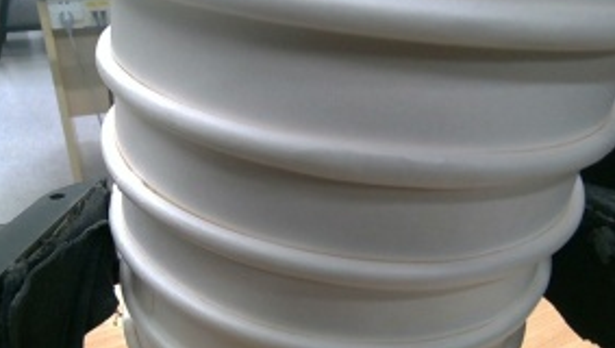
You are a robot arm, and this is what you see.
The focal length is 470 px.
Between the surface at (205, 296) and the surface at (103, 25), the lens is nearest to the surface at (205, 296).
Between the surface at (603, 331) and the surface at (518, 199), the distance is 5 cm.
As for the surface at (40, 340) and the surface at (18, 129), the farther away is the surface at (18, 129).
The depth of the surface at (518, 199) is 5 cm.
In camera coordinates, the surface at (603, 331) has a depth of 9 cm.
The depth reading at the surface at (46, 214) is 8 cm.
